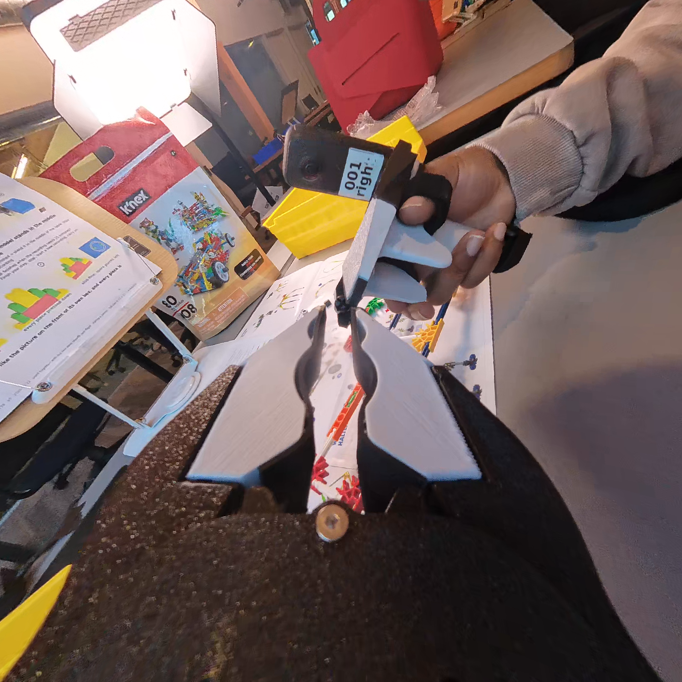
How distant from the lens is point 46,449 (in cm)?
162.5

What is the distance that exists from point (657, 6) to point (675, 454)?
1.082 ft

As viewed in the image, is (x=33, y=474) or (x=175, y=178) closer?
(x=175, y=178)

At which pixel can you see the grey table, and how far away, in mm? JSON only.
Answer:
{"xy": [591, 369], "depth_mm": 191}

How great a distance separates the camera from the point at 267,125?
3.637 m

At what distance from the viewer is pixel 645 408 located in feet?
0.535

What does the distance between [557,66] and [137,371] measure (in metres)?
4.069

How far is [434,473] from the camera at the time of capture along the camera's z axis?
0.065 meters

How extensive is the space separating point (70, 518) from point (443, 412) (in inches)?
24.44

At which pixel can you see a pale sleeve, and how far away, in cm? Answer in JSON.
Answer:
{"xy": [591, 120], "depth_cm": 20.2}

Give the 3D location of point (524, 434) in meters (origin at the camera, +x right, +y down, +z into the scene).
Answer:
(0.119, 0.061, 0.187)

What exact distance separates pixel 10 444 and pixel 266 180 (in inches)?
131.09

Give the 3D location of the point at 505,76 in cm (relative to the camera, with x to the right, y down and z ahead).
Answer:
(29.1, -46.8, 50.8)

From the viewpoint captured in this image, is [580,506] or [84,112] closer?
[580,506]

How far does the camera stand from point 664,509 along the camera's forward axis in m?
0.135

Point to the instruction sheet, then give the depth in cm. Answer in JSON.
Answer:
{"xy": [294, 294], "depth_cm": 52.4}

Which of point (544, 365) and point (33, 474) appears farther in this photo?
point (33, 474)

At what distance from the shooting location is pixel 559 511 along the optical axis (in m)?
0.058

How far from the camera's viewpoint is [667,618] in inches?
4.59

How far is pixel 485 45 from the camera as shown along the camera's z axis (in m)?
0.813
